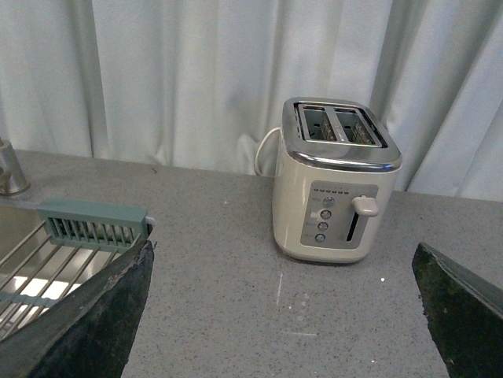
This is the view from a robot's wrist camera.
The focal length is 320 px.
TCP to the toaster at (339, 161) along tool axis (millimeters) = 264
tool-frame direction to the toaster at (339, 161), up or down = down
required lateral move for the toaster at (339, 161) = right
